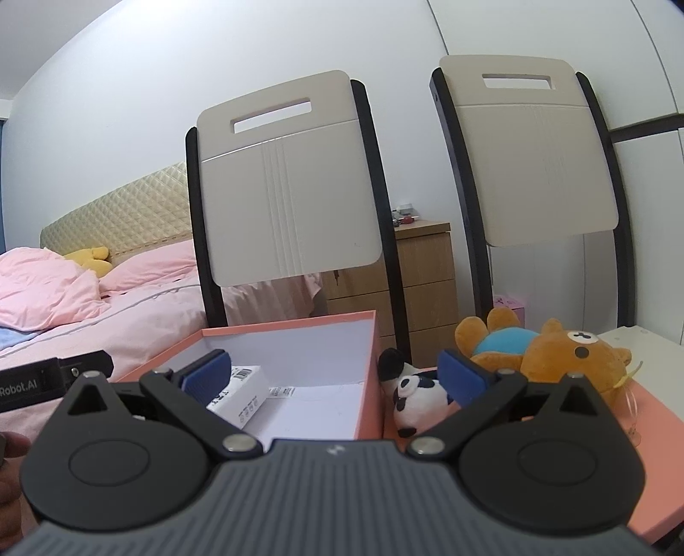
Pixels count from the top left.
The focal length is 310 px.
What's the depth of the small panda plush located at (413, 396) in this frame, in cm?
Its depth is about 26.3 cm.
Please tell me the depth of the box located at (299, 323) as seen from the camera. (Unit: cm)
Roughly 47.3 cm from the viewpoint.
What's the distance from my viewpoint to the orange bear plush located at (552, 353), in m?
Looks like 0.226 m.
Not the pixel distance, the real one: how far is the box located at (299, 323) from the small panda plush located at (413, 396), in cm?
Looks like 24.5 cm.
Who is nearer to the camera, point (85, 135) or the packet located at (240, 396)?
Pretty sure it's the packet located at (240, 396).
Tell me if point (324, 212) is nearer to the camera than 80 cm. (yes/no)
yes
